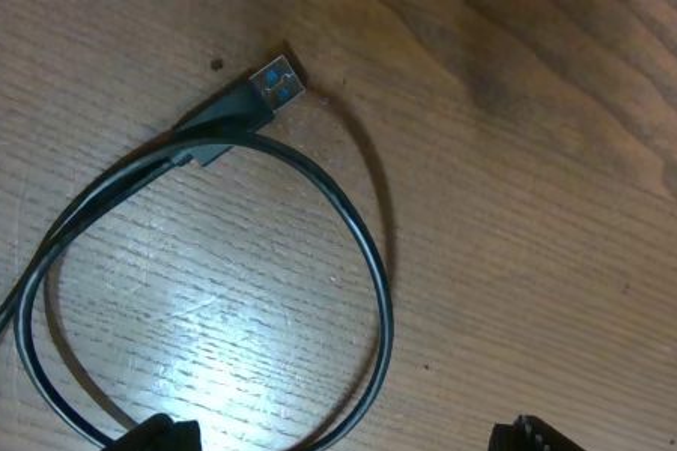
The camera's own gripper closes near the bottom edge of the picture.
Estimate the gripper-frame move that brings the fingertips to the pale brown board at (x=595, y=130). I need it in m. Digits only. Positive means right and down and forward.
[+0.086, -0.043, +0.101]
